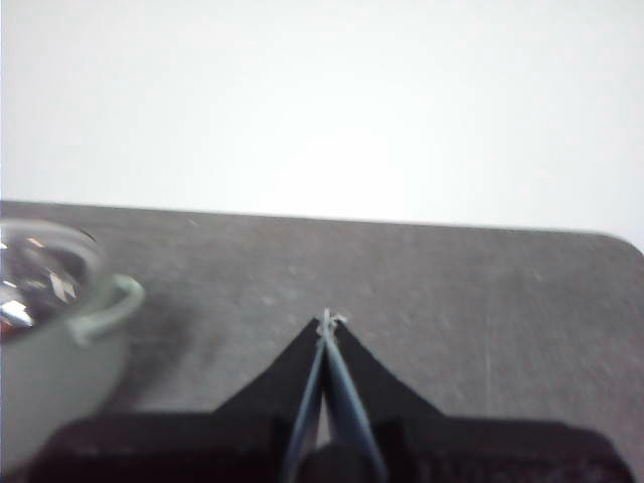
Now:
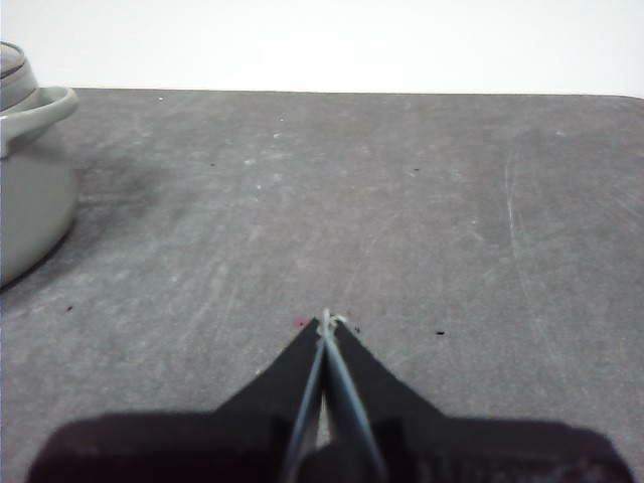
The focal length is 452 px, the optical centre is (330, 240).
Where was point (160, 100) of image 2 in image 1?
[193, 224]
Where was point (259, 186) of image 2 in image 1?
[275, 329]
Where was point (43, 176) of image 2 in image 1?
[108, 346]
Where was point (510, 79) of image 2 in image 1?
[498, 217]
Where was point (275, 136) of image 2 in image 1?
[291, 270]
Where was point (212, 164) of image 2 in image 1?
[237, 303]
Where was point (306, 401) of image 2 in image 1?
on the gripper
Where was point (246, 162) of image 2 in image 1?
[265, 301]
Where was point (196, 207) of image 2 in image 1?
[223, 352]
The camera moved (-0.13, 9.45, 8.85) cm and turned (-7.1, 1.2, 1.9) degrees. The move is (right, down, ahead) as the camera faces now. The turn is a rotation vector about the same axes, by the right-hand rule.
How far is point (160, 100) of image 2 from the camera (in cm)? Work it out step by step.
Match in image 1: (193, 224)
Lens distortion: small
With the camera's turn undone = (193, 224) rotated by (7.1, -1.2, -1.9) degrees = (180, 172)
Shift in y = 172 - 100 = 72 px
Pixels from centre = 172 - 240 = -68 px
Depth = (focal length * move down - pixels from centre * move ahead) / shift = (452 * 9.45 - (-68) * 8.85) / 72 = (4271.4 - (-601.8)) / 72 = 4873.2 / 72 = 67.7 cm
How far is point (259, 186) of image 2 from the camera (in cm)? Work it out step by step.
Match in image 1: (275, 329)
Lens distortion: small
With the camera's turn undone = (275, 329) rotated by (7.1, -1.2, -1.9) degrees = (268, 274)
Shift in y = 274 - 186 = 88 px
Pixels from centre = 274 - 240 = 34 px
Depth = (focal length * move down - pixels from centre * move ahead) / shift = (452 * 9.45 - 34 * 8.85) / 88 = (4271.4 - 300.9) / 88 = 3970.5 / 88 = 45.1 cm
